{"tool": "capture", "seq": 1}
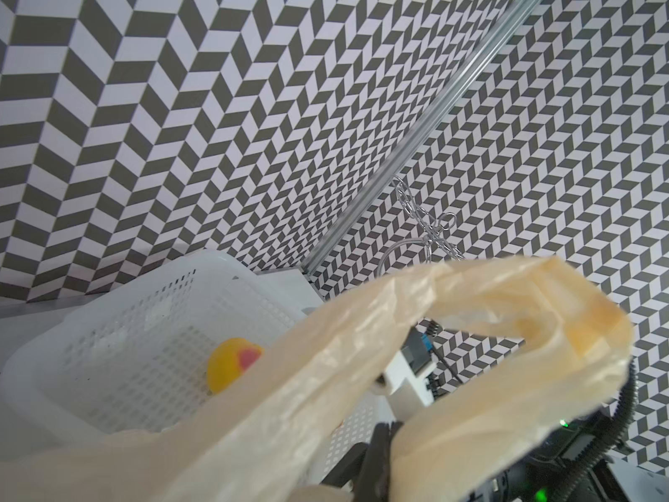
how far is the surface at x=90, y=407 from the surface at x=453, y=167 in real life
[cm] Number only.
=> 68.5
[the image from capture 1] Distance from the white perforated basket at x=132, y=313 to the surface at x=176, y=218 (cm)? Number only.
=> 12.5
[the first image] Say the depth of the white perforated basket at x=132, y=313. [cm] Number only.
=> 33.1
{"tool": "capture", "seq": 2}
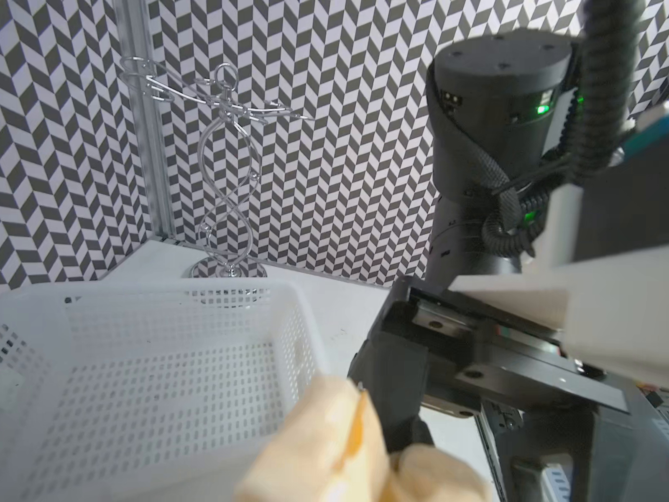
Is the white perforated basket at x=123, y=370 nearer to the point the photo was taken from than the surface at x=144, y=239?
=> yes
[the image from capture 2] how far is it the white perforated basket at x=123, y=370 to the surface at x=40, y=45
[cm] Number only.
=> 40.4
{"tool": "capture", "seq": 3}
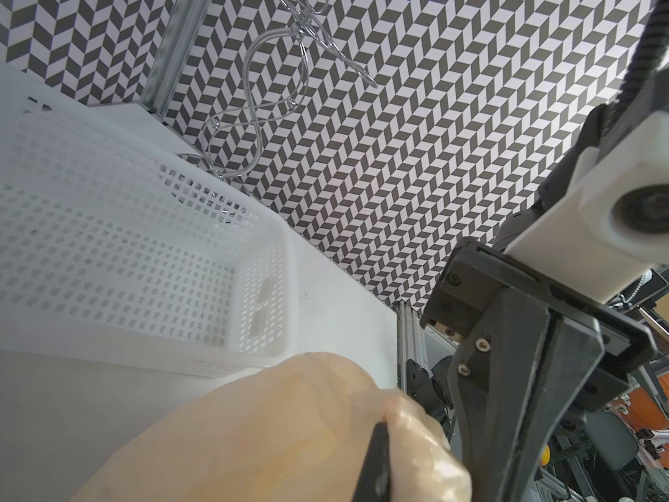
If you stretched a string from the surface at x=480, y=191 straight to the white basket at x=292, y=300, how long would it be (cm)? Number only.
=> 51.1
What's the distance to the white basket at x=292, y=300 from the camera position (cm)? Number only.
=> 38.8
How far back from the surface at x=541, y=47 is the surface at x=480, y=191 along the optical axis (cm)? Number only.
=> 13.4
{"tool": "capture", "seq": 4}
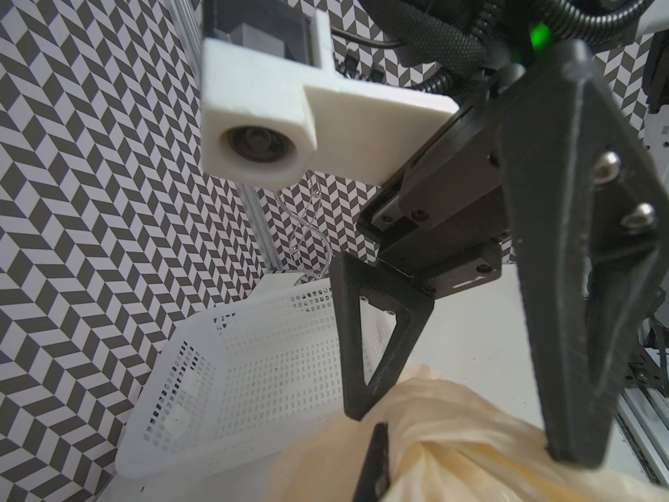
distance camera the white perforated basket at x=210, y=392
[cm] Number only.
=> 50.3
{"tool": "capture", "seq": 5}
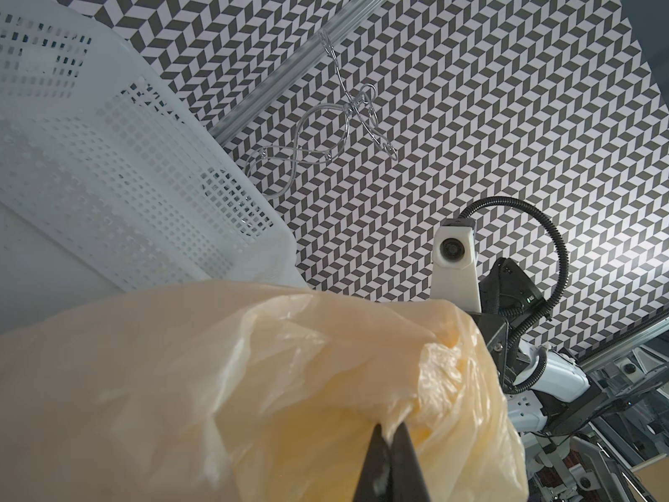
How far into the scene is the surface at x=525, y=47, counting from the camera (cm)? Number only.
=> 61.3
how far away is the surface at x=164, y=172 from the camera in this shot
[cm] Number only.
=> 48.8
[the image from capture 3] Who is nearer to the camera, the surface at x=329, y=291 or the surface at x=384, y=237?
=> surface at x=329, y=291
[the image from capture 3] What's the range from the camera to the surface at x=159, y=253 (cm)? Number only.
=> 44.2
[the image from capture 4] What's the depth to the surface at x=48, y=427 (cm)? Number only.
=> 39.5
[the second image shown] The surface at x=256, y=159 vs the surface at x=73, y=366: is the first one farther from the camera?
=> yes
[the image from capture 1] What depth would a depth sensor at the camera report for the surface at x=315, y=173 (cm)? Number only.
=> 52.5
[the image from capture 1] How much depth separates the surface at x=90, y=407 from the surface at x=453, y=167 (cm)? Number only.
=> 29.0
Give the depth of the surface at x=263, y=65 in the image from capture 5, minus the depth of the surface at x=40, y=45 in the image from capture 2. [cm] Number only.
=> 25.8
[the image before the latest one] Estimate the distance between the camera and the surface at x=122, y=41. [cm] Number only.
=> 51.0
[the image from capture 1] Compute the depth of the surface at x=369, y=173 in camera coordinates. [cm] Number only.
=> 67.1
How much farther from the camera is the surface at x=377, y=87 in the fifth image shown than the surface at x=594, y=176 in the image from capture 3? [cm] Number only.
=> 61.4
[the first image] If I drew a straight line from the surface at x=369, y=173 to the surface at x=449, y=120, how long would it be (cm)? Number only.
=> 20.8
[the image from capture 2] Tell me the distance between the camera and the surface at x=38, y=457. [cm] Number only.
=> 35.1
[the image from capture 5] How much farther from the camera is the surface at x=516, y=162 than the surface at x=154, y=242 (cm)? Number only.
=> 36.7
